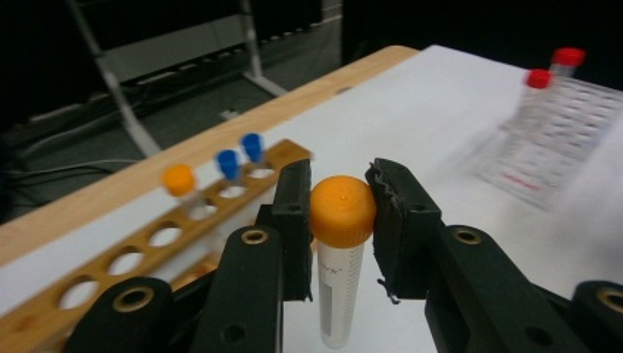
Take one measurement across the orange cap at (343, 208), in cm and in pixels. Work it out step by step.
True size ≈ 2.2 cm
Endpoints: (343, 175), (343, 247)
Apparent size = 247 − 175 = 72 px
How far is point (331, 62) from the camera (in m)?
2.07
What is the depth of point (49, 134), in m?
1.59
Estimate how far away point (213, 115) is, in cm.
165.2
